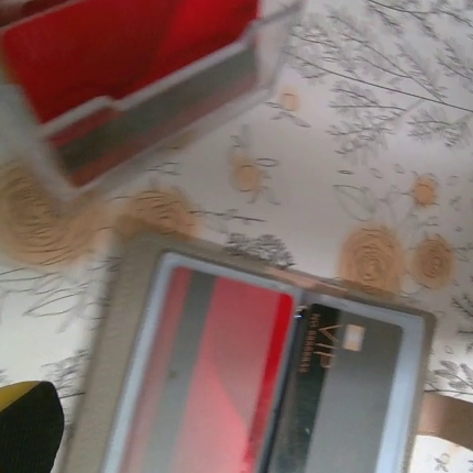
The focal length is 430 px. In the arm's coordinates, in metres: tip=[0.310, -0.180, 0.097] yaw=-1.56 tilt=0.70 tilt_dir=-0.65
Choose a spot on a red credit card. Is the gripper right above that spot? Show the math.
Red credit card: at (194, 444)
Spot straight below the gripper: (176, 349)
Gap right in the image ≈ 0.007 m
Gap up in the image ≈ -0.037 m
Image right, in the arm's axes = (cos(yaw), sin(yaw)) = (cos(-1.56), sin(-1.56)) = (0.011, -1.000)
Image up, in the arm's axes = (-sin(yaw), cos(yaw)) = (1.000, 0.011)
Move = gap right × image right + gap up × image up = 0.007 × (0.011, -1.000) + (-0.037) × (1.000, 0.011) = (-0.037, -0.007) m
New position = tip + move = (0.310, -0.180) + (-0.037, -0.007) = (0.273, -0.187) m
Length of the move = √((-0.037)² + (-0.007)²) = 0.038 m
Lined up (within 0.02 m)? 0.038 ≥ 0.02, so no
